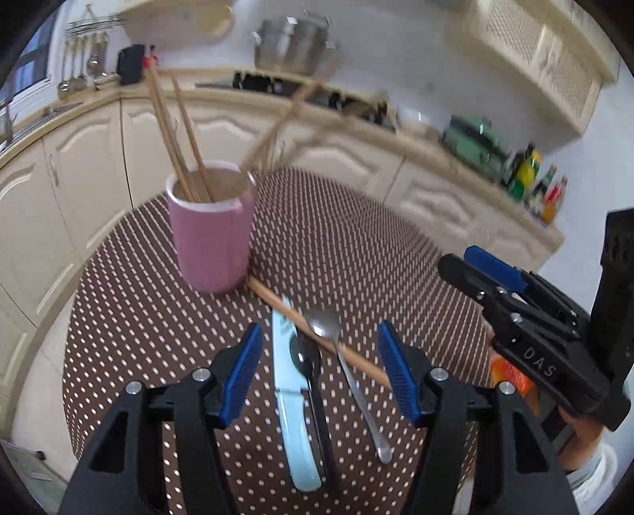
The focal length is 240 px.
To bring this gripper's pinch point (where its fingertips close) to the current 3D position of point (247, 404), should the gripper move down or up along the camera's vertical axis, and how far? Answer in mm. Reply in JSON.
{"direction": "down", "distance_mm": 85}

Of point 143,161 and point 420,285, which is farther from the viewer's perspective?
point 143,161

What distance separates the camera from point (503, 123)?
0.84 metres

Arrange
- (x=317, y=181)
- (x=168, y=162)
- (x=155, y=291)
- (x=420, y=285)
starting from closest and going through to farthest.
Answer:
(x=155, y=291)
(x=420, y=285)
(x=317, y=181)
(x=168, y=162)

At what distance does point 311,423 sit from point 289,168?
1.485 feet

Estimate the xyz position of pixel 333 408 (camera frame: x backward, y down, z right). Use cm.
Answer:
(-19.6, 13.1, 1.4)

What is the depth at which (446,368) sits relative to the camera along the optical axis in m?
0.25

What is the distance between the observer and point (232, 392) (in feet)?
0.24

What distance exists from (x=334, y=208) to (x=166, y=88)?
0.85 metres

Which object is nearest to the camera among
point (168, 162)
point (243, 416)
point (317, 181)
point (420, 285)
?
point (243, 416)

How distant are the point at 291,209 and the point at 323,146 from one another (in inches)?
16.96

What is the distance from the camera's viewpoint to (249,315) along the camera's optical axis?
0.24m

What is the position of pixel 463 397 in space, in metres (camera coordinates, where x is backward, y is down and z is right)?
(-0.061, 0.043, 0.047)

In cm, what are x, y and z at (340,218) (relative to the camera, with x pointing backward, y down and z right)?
(-39.5, -7.7, 3.5)

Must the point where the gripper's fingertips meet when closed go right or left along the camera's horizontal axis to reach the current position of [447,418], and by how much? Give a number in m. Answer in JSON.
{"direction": "right", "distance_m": 0.038}

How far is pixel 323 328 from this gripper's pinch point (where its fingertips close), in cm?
11.3

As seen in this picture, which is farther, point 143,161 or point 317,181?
point 143,161

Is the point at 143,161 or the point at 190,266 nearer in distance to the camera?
the point at 190,266

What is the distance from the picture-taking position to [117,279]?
20.8cm

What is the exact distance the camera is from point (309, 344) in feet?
0.75

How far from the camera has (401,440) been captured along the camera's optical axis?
184 millimetres

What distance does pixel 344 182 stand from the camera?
2.523 ft

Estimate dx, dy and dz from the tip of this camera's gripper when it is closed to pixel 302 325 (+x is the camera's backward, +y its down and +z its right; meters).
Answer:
(-0.109, 0.026, -0.016)

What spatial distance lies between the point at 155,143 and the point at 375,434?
115.1 cm

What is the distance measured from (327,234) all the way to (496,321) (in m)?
0.28

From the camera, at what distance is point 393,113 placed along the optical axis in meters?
0.85

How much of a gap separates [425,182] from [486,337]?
55.4 cm
